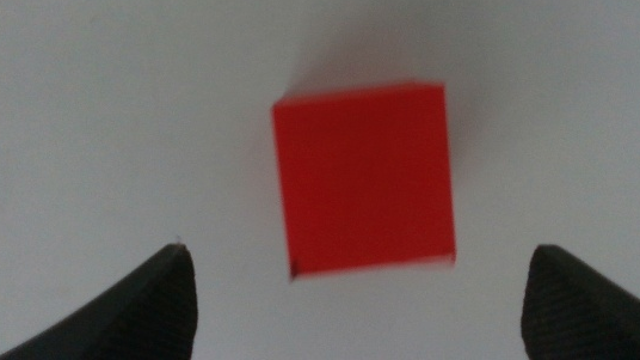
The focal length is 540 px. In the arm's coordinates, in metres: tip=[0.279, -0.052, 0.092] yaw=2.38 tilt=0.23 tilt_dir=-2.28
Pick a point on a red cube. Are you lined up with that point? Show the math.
Red cube: at (363, 178)
Going straight down, the gripper lands at: (355, 235)
Error right in the image ~ 0.002 m
Error up in the image ~ 0.017 m
Image right, in the arm's axes = (cos(yaw), sin(yaw)) = (cos(2.38), sin(2.38)) = (-0.724, 0.690)
Image up, in the arm's axes = (-sin(yaw), cos(yaw)) = (-0.690, -0.724)
Move = error right * image right + error up * image up = 0.002 * (-0.724, 0.690) + 0.017 * (-0.690, -0.724) = (-0.013, -0.011) m
Target = tip + move = (0.279, -0.052) + (-0.013, -0.011) = (0.266, -0.063) m
Distance to move = sqrt((-0.013)**2 + (-0.011)**2) = 0.017 m
Lined up (within 0.02 m)? 0.017 < 0.02, so yes
